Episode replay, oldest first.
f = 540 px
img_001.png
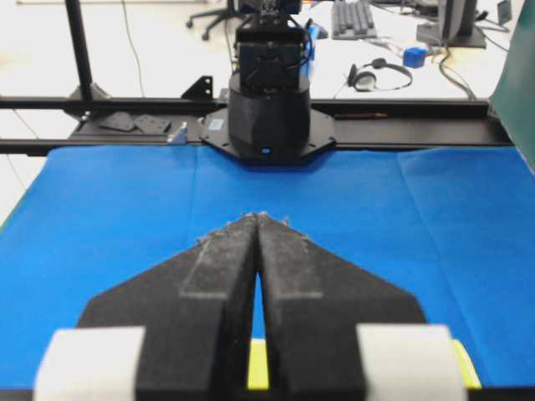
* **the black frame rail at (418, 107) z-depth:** 80 cm.
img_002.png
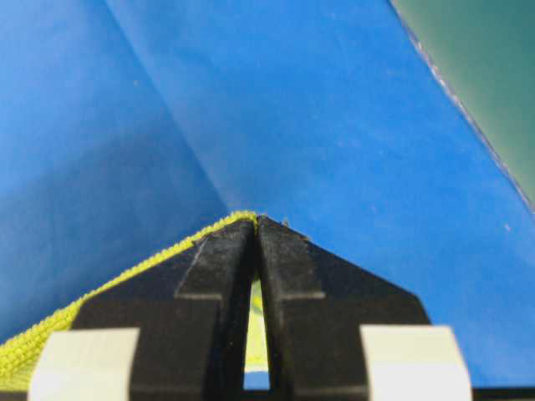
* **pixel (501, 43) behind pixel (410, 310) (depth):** 29 cm.
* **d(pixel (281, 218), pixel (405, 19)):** 17 cm.
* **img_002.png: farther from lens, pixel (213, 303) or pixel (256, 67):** Pixel (256, 67).
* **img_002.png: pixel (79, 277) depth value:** 30 cm.
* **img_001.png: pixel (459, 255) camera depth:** 53 cm.
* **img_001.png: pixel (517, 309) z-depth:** 47 cm.
